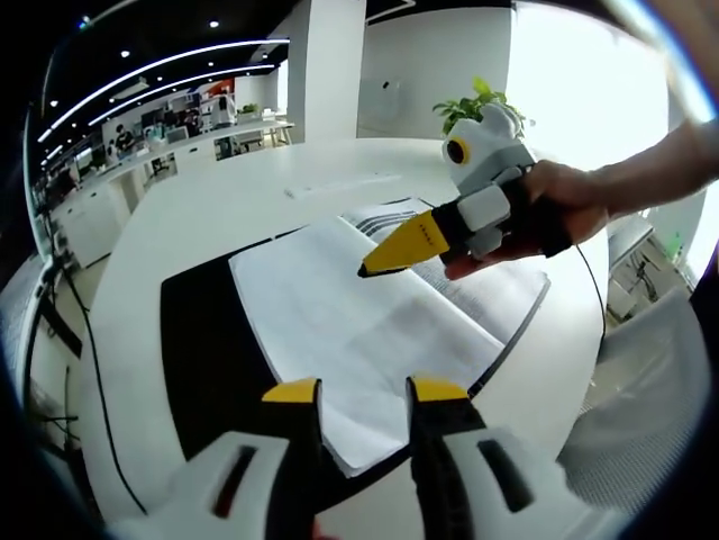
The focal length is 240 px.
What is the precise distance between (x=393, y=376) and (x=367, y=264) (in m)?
0.096

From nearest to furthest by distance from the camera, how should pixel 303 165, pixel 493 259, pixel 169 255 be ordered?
pixel 493 259
pixel 169 255
pixel 303 165

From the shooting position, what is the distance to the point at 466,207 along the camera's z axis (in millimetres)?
133

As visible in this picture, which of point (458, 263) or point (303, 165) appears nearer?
point (458, 263)

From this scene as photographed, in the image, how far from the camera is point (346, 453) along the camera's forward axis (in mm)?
129

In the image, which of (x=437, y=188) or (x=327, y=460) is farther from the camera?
(x=437, y=188)

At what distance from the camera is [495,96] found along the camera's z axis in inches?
23.41

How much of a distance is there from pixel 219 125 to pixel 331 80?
2.409 m

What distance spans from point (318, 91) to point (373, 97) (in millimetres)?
1068

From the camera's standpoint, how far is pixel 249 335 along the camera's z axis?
203 millimetres

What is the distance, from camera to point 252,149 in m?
3.498

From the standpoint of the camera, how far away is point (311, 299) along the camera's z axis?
242 millimetres

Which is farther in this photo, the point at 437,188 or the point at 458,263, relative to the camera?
the point at 437,188

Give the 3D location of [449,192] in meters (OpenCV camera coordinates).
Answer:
(0.209, -0.185, 0.525)

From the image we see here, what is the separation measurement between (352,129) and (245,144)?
6.845 ft

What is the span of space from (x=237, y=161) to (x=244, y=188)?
344 mm

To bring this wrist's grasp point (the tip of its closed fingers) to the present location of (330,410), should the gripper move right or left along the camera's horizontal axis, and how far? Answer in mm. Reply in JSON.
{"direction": "left", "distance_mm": 28}

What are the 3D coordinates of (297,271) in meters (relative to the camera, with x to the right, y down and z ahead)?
(-0.078, 0.003, 0.273)

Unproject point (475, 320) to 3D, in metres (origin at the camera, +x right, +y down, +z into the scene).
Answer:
(0.117, 0.053, 0.223)

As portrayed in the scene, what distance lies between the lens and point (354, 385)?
0.568 ft

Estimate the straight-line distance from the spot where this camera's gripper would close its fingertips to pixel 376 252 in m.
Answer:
0.079

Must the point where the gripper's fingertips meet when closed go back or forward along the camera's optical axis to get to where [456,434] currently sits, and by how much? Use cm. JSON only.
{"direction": "back", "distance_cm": 5.7}

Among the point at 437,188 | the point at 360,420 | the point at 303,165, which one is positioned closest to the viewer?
the point at 360,420

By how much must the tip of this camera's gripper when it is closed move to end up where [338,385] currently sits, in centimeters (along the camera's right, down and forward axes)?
(-2.3, 3.4, 5.7)

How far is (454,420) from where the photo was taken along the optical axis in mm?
68

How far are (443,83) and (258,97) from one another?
18.128 ft

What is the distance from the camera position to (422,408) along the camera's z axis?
0.078 m
